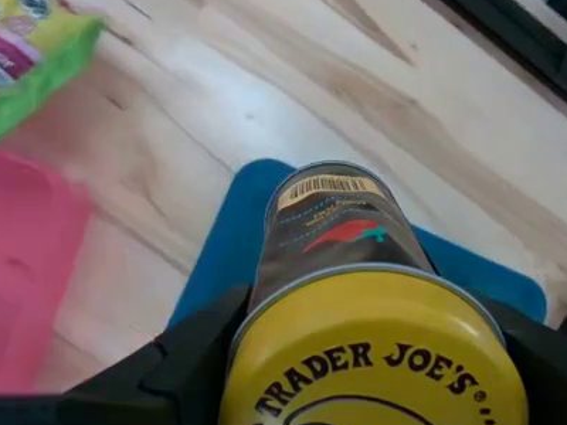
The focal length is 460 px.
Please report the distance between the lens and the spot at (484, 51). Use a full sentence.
The camera sees the spot at (484, 51) at a depth of 312 mm.
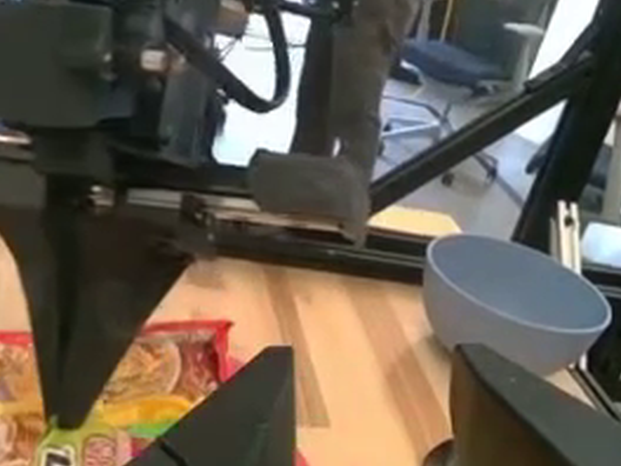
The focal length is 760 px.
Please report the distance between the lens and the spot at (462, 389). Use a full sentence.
The camera sees the spot at (462, 389) at a depth of 100 mm.
